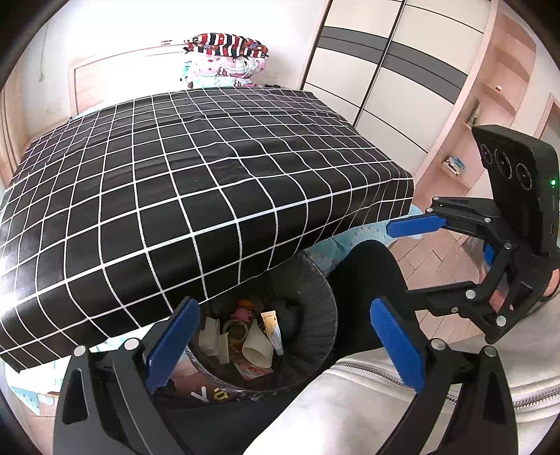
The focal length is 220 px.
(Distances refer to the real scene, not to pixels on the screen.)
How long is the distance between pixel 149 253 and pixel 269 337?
26.4cm

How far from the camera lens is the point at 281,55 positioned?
64.72 inches

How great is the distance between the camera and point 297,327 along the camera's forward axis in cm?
35.6

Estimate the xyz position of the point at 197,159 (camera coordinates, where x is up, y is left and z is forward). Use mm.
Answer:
(108, 120, 259)

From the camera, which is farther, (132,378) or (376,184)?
(376,184)

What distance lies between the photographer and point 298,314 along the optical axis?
0.356m

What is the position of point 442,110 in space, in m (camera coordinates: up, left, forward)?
(0.978, -1.186, 1.072)

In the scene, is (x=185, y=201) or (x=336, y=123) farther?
(x=336, y=123)

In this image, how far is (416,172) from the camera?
1486 millimetres

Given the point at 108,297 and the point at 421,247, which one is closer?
the point at 108,297

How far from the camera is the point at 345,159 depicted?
365mm

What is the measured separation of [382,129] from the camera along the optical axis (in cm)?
158.1

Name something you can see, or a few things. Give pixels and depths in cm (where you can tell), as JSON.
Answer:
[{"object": "wardrobe", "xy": [378, 62]}, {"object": "black trash bin", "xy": [315, 314], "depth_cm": 34.7}, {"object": "small tube", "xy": [273, 330], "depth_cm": 35.4}, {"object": "white paper cup", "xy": [257, 346], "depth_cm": 32.5}]

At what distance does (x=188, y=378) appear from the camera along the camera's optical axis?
309mm

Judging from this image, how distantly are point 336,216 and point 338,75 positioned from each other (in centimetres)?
213.8

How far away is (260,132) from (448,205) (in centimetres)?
31.8

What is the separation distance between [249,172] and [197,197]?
3.18 inches

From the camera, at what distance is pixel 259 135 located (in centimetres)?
34.1
